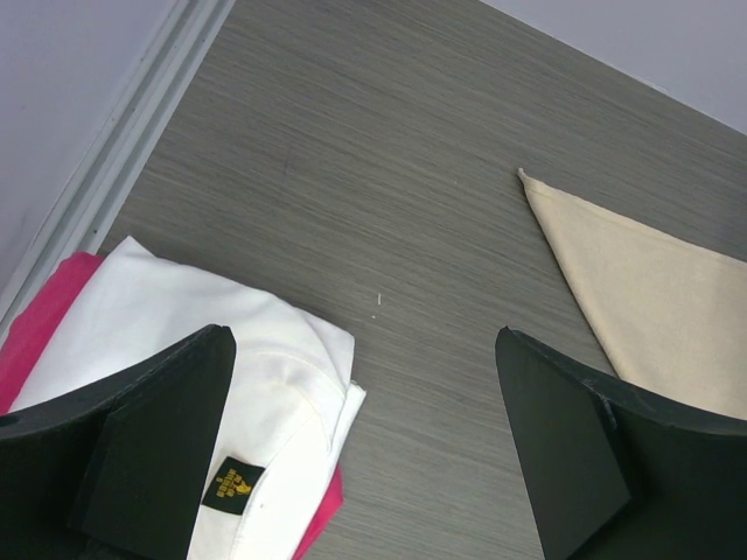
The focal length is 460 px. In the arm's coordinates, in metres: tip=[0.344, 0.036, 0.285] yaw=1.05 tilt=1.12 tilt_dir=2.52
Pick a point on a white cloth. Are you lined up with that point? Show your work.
White cloth: at (294, 401)
Where the gripper would land if lowered straight down: (313, 369)
Offset right in the picture ≈ -0.014 m
Offset up in the picture ≈ -0.024 m
Picture right, in the arm's axes = (cos(yaw), sin(yaw)) = (cos(1.05), sin(1.05)) = (0.498, 0.867)
Picture up, in the arm's axes = (-sin(yaw), cos(yaw)) = (-0.867, 0.498)
Move = offset right × picture right + offset up × picture up = -0.014 × (0.498, 0.867) + (-0.024) × (-0.867, 0.498) = (0.014, -0.024) m
Target = tip + move = (0.344, 0.036) + (0.014, -0.024) = (0.358, 0.012) m
Length of the move = √(0.014² + (-0.024)²) = 0.028 m
Lined up (within 0.02 m)? 0.028 ≥ 0.02, so no
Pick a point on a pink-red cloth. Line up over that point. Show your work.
Pink-red cloth: at (32, 329)
Where the gripper would land if lowered straight down: (313, 369)
Offset right in the picture ≈ -0.206 m
Offset up in the picture ≈ 0.027 m
Picture right, in the arm's axes = (cos(yaw), sin(yaw)) = (cos(1.05), sin(1.05)) = (0.498, 0.867)
Picture up, in the arm's axes = (-sin(yaw), cos(yaw)) = (-0.867, 0.498)
Move = offset right × picture right + offset up × picture up = -0.206 × (0.498, 0.867) + 0.027 × (-0.867, 0.498) = (-0.126, -0.165) m
Target = tip + move = (0.344, 0.036) + (-0.126, -0.165) = (0.218, -0.129) m
Length of the move = √((-0.126)² + (-0.165)²) = 0.208 m
Lined up already (within 0.02 m)? 0.208 ≥ 0.02, so no
